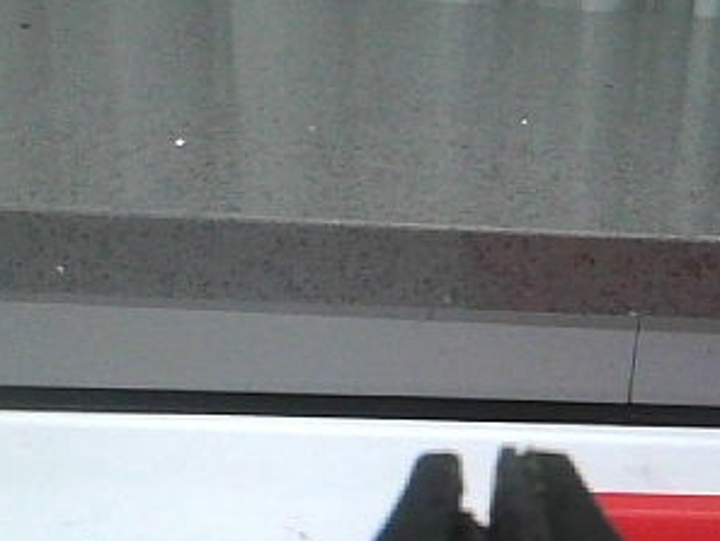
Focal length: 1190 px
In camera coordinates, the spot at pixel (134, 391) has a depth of 56.8 centimeters.
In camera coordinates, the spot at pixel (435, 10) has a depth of 96.8 centimeters.
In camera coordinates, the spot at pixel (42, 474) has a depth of 50.8 centimeters.
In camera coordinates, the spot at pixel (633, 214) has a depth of 53.4 centimeters.
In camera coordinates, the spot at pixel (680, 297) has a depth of 52.2 centimeters.
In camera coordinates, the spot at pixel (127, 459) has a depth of 52.1 centimeters.
